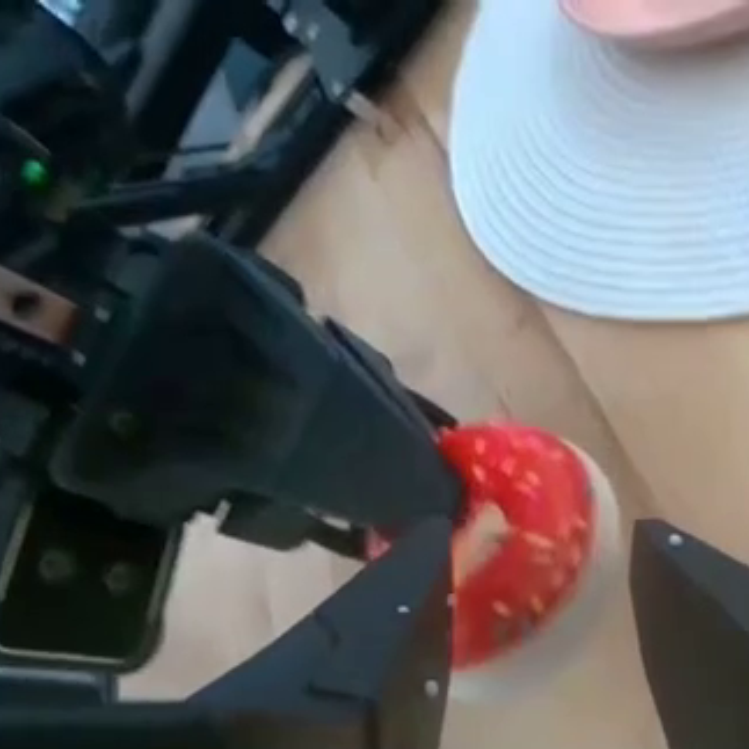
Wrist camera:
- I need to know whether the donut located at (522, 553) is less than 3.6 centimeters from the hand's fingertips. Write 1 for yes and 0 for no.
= 1
